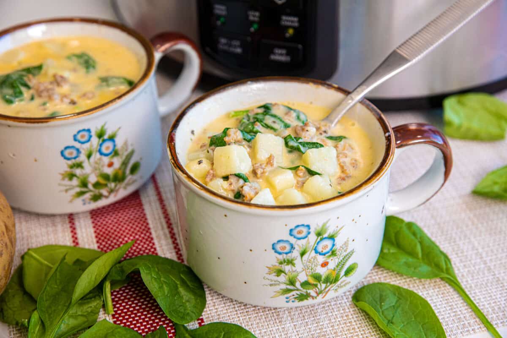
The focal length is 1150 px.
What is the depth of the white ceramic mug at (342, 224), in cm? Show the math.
Edges: (169, 160), (453, 160)
Physical size: about 14.1 cm
Size in the image = 453 - 169 = 284 px
Distance = focal length * physical size / size in the image = 1150 * 14.1 / 284 = 57.1 cm
